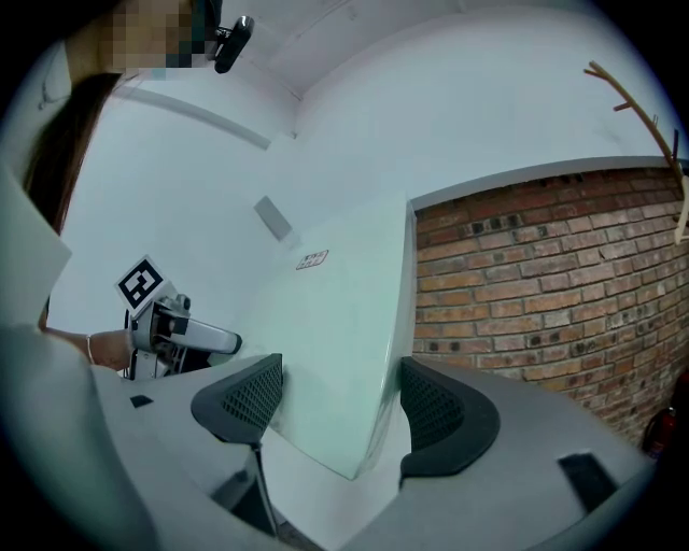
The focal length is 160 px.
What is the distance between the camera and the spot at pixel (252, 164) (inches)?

30.3 inches.

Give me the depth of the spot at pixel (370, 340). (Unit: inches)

3.3 inches.

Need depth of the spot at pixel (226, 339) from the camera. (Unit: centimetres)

14.8 centimetres.

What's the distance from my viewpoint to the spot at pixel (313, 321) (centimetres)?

11.0 centimetres.

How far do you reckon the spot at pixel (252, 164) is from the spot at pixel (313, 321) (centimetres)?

106.8 centimetres.

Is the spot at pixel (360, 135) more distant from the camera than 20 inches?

Yes.

